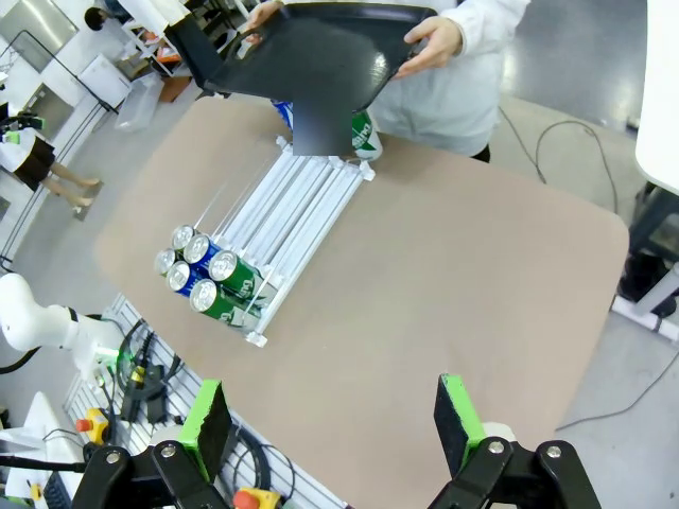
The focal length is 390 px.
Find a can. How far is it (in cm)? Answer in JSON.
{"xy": [208, 299], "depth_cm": 55.5}
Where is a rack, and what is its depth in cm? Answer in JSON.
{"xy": [279, 223], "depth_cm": 75.7}
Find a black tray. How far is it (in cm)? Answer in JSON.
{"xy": [364, 50], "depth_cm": 51.7}
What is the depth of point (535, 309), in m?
0.497
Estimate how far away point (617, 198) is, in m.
1.246
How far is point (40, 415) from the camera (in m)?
0.857
